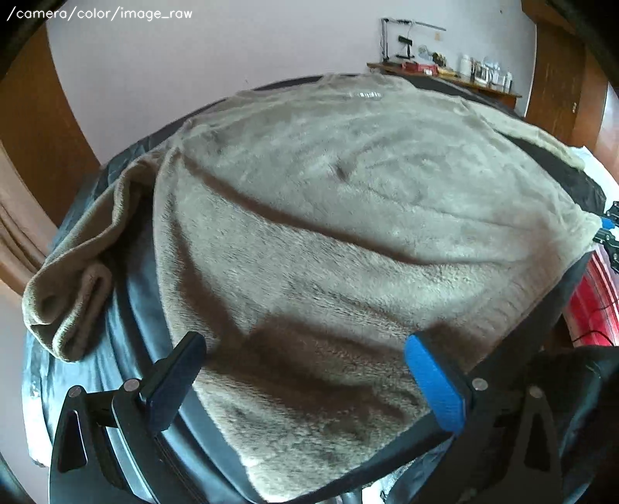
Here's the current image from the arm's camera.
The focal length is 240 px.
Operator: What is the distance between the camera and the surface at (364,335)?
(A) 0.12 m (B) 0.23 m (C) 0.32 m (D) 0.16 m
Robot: A
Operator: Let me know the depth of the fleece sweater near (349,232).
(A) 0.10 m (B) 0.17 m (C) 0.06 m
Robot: B
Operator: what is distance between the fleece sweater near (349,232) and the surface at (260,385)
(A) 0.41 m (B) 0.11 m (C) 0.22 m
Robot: B
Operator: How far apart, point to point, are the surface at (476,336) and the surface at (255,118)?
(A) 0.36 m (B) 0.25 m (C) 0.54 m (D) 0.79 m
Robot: A
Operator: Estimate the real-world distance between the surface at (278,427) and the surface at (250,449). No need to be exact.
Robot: 0.02 m
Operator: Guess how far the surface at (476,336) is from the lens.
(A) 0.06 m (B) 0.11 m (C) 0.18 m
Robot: B
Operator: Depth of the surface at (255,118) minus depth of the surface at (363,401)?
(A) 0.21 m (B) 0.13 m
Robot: A
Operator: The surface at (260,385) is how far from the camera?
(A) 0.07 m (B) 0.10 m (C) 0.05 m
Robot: B
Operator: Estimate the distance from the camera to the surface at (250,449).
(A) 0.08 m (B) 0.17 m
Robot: A
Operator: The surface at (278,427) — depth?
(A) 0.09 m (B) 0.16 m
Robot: A
